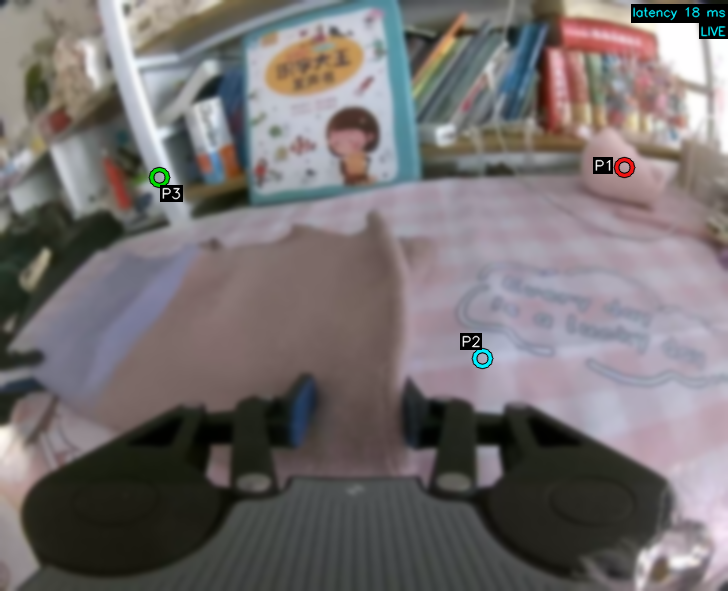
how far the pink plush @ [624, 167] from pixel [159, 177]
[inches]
26.5 inches

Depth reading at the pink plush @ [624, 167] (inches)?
10.2 inches, roughly.

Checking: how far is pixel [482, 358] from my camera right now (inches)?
Roughly 7.0 inches from the viewpoint.

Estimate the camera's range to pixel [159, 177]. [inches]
19.4 inches from the camera.

